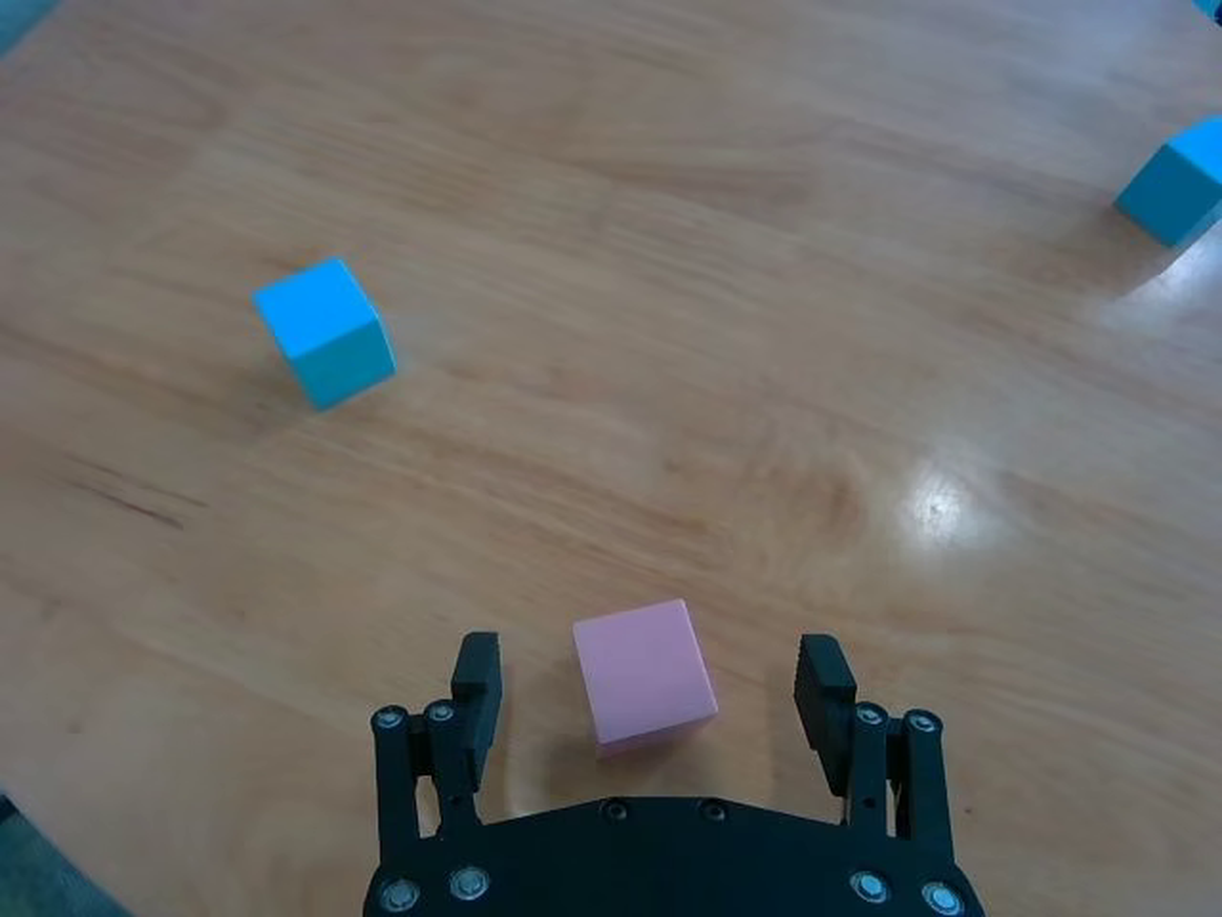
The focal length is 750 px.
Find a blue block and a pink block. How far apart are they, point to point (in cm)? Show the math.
Blue block: at (325, 323), depth ≈ 23.1 cm
Pink block: at (642, 663), depth ≈ 18.6 cm
Offset in the image plane ≈ 13.3 cm
Depth offset = 23.1 − 18.6 = 4.5 cm
Straight-line distance = √(offset in the image plane² + depth offset²) = √(13.3² + 4.5²) = 14.0 cm
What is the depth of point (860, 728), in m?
0.142
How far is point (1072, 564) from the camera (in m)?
0.235
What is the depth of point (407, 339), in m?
0.266
